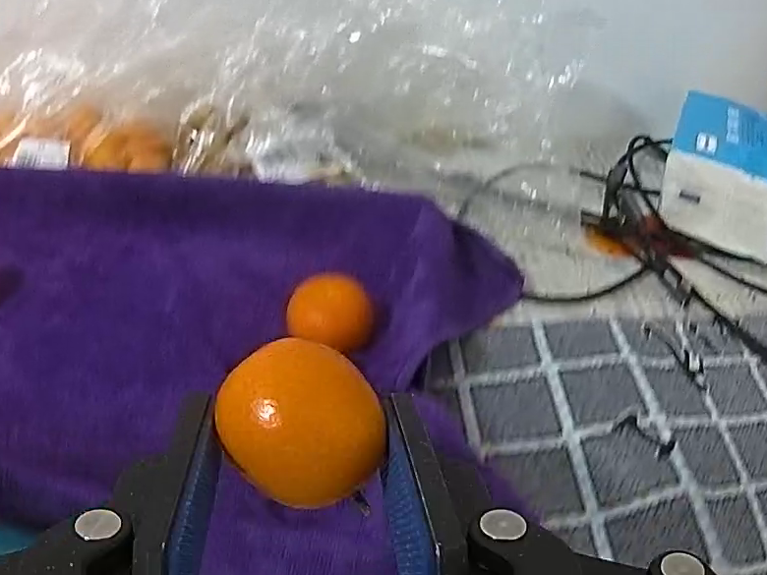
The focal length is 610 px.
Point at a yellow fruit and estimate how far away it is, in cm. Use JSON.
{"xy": [301, 423], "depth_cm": 10.0}
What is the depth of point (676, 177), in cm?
33.2
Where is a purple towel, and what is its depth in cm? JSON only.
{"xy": [132, 290], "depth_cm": 31.8}
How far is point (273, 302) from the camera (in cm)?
30.7
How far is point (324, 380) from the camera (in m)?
0.104
